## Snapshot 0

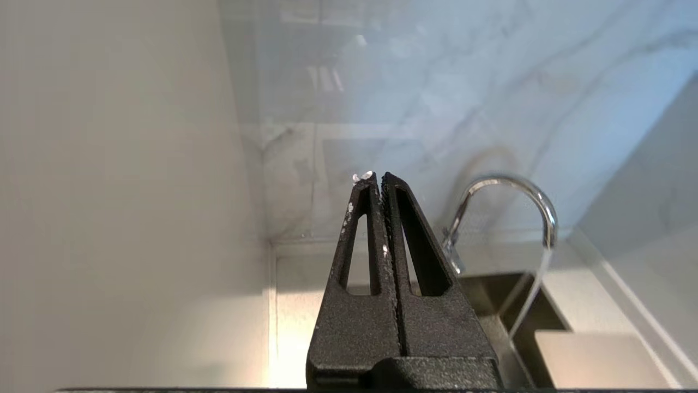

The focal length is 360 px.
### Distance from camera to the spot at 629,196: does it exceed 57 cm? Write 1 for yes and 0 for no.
1

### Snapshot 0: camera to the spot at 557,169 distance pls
~82.6 cm

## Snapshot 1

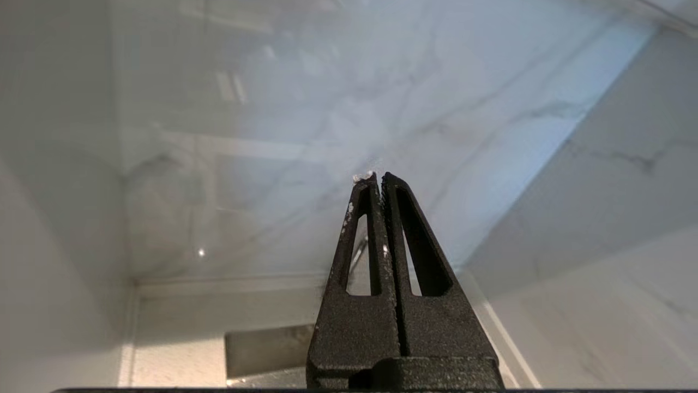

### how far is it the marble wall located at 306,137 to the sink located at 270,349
~47.7 cm

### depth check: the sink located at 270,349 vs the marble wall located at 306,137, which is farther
the sink

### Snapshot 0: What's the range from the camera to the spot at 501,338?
~102.2 cm

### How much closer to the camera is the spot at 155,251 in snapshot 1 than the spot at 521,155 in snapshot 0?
11.8 cm

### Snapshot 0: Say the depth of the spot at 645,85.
~69.0 cm

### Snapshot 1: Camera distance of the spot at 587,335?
~72.0 cm

